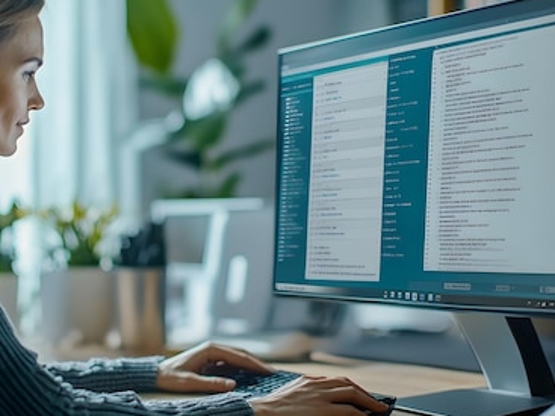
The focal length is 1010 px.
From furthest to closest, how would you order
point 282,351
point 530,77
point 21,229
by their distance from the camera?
1. point 21,229
2. point 282,351
3. point 530,77

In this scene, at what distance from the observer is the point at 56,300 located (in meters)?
1.94

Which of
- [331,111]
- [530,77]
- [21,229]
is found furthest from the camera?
[21,229]

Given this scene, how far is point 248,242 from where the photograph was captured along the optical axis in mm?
2071

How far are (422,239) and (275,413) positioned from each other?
0.98 ft

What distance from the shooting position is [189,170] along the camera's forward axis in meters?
3.75

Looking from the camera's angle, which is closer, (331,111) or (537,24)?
(537,24)

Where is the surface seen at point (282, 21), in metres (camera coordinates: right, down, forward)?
(0.02, -0.75, 4.11)

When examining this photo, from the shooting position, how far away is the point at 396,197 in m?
1.24

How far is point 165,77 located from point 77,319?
154 centimetres

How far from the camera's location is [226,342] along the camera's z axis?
74.8 inches

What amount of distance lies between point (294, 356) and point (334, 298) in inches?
16.5

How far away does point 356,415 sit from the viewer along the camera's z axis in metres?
1.07

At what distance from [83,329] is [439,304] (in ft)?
3.10

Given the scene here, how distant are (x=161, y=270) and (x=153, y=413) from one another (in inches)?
37.2

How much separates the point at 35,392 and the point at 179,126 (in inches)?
94.7

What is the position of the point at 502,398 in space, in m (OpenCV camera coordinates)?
(0.27, 0.23, 1.24)

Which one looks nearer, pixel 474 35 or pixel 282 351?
pixel 474 35

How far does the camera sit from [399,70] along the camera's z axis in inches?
49.4

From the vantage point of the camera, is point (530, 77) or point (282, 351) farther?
point (282, 351)

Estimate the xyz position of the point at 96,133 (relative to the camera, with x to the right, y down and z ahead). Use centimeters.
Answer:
(-61, -25, 337)

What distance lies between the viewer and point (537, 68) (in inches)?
43.8

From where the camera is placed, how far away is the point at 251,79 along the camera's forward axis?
3.97m
